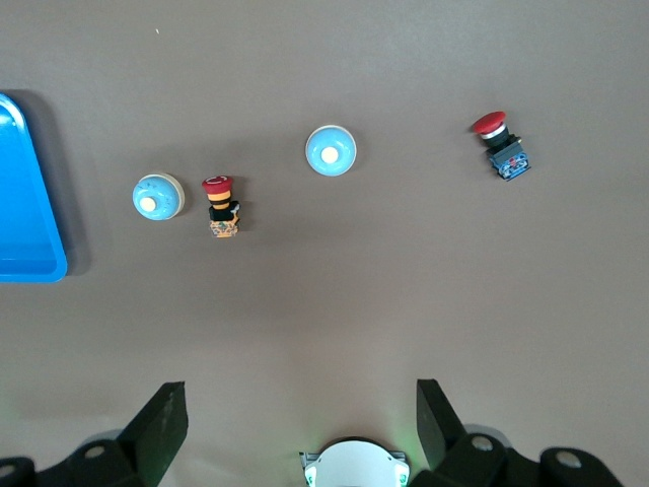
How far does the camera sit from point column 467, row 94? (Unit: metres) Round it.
0.47 m
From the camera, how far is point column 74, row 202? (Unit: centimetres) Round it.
55 cm
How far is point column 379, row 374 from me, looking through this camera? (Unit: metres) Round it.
0.64 m
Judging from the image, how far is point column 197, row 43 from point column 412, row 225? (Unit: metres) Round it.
0.35 m
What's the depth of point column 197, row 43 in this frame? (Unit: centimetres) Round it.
46 cm
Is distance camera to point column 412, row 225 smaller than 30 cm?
no
